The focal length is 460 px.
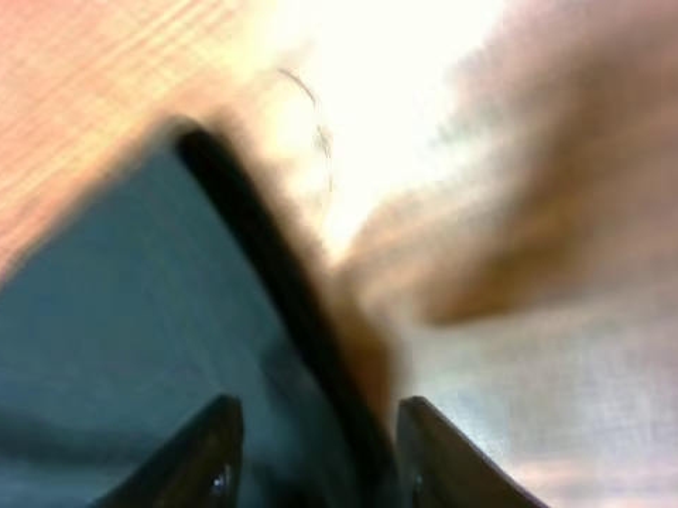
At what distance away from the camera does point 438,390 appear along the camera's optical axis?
0.116m

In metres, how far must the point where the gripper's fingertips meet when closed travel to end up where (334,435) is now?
0.036

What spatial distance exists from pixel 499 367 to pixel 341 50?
80 millimetres

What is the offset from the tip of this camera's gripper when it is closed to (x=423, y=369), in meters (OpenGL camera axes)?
(0.025, 0.006, -0.020)

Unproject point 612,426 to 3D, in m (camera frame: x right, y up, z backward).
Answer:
(0.061, -0.039, -0.105)

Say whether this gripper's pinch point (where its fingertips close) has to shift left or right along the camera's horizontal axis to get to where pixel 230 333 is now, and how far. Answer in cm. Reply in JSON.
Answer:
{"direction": "left", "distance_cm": 2.6}

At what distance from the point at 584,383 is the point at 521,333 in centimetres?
1.7

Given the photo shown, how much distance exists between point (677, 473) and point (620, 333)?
0.036 metres

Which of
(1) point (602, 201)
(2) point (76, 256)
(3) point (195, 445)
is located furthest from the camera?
(2) point (76, 256)

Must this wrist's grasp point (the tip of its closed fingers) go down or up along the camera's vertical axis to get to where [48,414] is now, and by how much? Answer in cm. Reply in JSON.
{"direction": "down", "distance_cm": 2.6}

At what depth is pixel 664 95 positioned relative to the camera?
8.2 cm

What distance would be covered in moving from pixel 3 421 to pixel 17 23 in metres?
0.152

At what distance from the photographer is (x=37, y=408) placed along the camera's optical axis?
168 mm

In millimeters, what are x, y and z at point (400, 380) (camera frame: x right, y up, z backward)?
(16, -32, -118)

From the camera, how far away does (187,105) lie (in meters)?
0.111

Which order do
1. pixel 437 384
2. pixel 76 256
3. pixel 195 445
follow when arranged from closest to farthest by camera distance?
pixel 195 445 → pixel 437 384 → pixel 76 256

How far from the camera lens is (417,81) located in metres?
0.093

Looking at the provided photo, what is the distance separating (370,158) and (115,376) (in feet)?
0.367

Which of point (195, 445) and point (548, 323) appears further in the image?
point (548, 323)

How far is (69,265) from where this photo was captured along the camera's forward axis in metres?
0.140

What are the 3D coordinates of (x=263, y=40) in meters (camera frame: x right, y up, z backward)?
(-0.017, 0.047, -0.100)

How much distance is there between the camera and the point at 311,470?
0.134m

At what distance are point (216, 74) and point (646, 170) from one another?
9.2cm

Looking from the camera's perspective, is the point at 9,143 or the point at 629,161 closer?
the point at 629,161

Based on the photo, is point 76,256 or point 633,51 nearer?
point 633,51

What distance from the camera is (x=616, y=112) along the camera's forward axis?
0.278 ft

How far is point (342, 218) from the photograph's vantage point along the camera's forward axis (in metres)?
0.109
